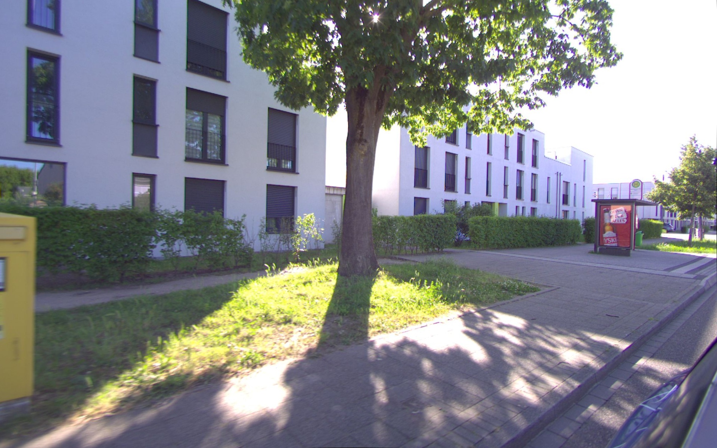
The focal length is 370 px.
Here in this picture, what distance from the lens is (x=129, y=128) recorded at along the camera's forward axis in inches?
432

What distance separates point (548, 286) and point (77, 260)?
352 inches

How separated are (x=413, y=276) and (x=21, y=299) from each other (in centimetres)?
633

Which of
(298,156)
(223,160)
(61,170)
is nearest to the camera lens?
(61,170)

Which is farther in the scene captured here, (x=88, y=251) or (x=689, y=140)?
(x=689, y=140)

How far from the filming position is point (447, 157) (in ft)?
75.2

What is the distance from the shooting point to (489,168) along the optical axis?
26.6 m

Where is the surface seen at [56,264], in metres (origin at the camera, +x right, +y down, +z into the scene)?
(-5.20, 0.75, 6.50)

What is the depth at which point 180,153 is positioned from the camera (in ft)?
39.2

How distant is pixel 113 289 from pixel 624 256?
1617 cm

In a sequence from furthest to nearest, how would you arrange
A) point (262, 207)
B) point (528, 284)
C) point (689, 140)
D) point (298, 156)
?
point (689, 140) > point (298, 156) > point (262, 207) > point (528, 284)

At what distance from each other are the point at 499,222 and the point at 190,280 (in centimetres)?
1325

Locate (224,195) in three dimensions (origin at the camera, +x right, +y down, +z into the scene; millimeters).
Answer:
(-4566, -837, 13160)

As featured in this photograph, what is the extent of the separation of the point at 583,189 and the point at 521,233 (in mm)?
29356

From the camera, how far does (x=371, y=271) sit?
7414 millimetres

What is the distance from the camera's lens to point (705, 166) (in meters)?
22.6

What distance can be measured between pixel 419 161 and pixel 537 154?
17.1 meters

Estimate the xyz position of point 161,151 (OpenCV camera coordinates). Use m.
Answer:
(-6.00, -2.06, 11.56)

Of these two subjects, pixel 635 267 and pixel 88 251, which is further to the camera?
pixel 635 267

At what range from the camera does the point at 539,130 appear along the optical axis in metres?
32.0

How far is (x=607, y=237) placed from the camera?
52.4ft

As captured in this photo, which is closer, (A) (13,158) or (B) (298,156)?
(A) (13,158)

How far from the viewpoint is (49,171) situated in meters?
9.92
